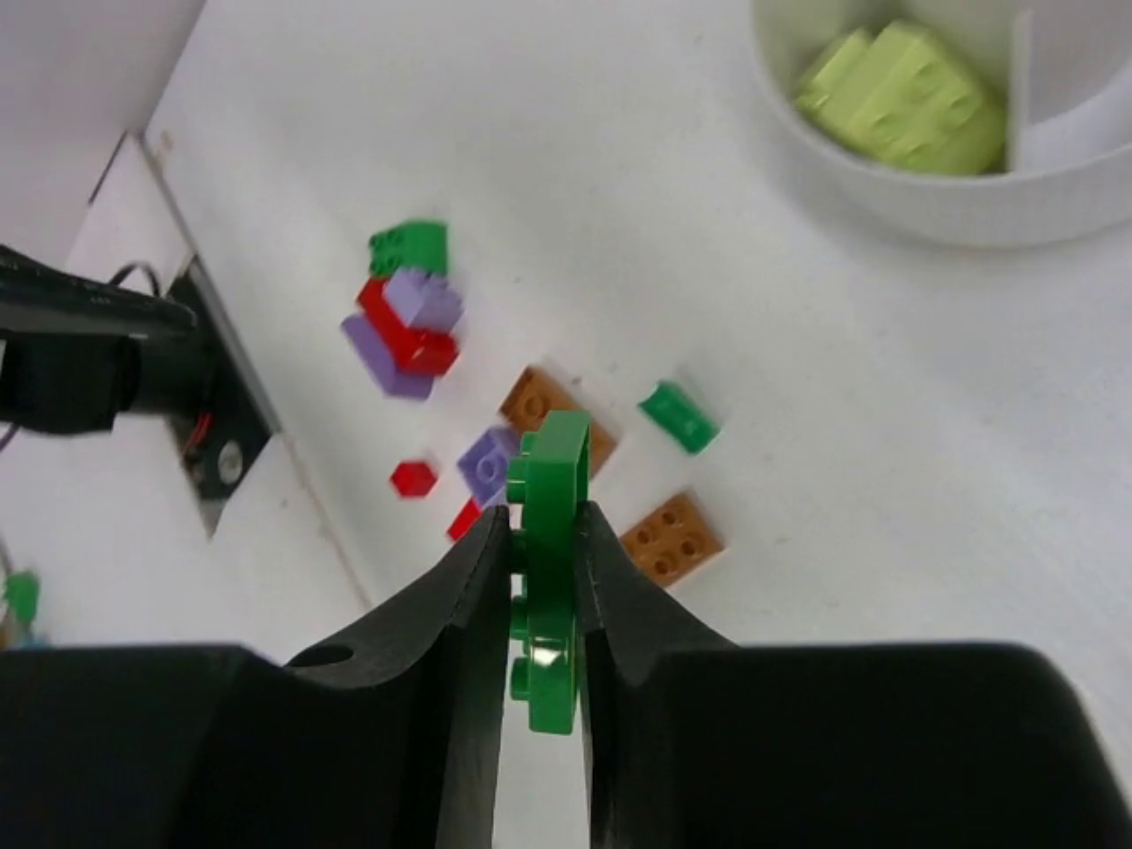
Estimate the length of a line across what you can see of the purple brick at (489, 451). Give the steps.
True size ≈ 4.0 cm
Edges: (474, 498), (498, 426)
Apparent size = √((498 - 474)² + (498 - 426)²) = 76 px
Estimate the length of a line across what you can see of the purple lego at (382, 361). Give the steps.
True size ≈ 6.8 cm
Edges: (341, 323), (423, 399)
Apparent size = √((423 - 341)² + (399 - 323)²) = 112 px
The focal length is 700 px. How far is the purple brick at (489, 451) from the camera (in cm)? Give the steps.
Depth = focal length · true size / apparent size = 700 · 4.0 / 76 = 36.8 cm
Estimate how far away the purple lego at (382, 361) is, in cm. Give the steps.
Depth = focal length · true size / apparent size = 700 · 6.8 / 112 = 42.5 cm
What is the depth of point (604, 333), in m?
0.35
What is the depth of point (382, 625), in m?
0.09
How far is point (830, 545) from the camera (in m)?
0.28
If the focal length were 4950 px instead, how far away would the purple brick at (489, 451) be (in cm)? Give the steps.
Depth = focal length · true size / apparent size = 4950 · 4.0 / 76 = 260.5 cm
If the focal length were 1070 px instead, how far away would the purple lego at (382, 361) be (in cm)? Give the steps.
Depth = focal length · true size / apparent size = 1070 · 6.8 / 112 = 65.0 cm
